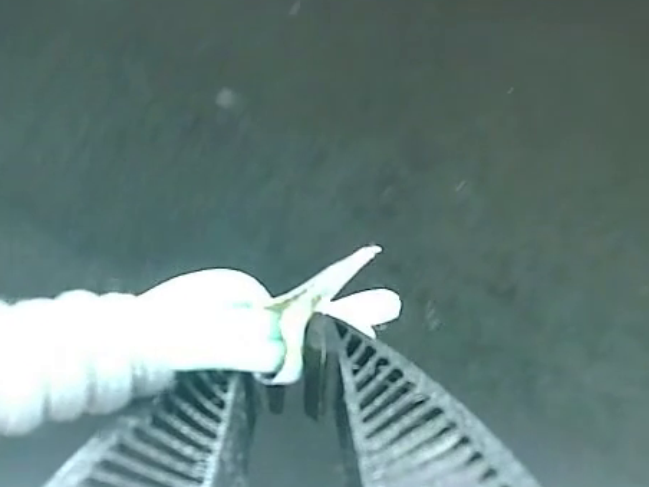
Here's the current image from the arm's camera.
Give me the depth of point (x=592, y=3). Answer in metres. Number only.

0.305

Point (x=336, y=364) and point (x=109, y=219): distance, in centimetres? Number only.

17.4

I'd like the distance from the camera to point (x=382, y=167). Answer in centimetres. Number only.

26.7

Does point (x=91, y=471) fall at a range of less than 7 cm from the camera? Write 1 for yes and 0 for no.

0

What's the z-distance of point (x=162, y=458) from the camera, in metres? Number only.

0.094

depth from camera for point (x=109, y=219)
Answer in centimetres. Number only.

26.7

